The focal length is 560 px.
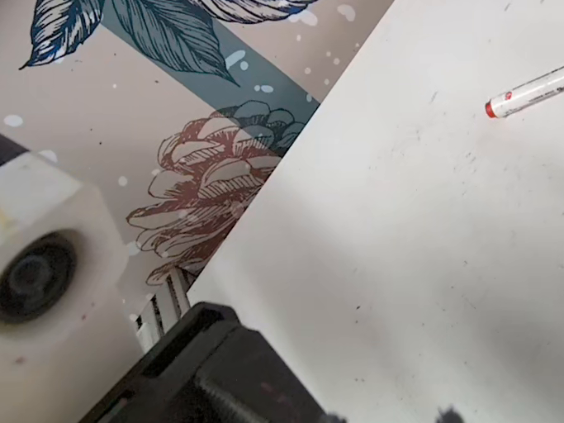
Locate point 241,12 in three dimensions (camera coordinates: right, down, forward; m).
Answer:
(-0.046, -0.229, 0.676)

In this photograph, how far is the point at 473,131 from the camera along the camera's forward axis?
446 mm

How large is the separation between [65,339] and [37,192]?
0.033 m

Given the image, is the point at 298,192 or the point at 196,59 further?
the point at 196,59

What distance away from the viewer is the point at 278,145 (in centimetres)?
75.6

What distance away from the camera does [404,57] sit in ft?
1.897

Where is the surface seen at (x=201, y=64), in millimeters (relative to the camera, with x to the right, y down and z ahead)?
(-92, -169, 686)

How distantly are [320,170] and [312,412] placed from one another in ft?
1.521

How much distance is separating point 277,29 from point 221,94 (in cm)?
10.3

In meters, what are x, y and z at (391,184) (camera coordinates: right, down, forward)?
(0.102, -0.024, 0.500)

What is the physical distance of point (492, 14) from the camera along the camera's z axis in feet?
1.613

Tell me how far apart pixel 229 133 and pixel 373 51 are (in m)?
0.211

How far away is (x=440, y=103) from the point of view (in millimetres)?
496

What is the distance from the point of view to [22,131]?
2.166ft

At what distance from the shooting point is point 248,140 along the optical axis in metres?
0.739

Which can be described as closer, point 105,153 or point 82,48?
point 82,48

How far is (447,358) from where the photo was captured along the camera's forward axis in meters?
0.376

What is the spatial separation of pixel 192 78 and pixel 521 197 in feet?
1.443

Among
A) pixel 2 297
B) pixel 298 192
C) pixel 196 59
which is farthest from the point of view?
pixel 196 59

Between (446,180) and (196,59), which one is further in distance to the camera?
(196,59)

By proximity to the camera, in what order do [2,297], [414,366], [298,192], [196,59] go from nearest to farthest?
[2,297], [414,366], [298,192], [196,59]

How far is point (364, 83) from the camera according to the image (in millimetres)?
620

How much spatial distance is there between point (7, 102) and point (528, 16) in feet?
1.770
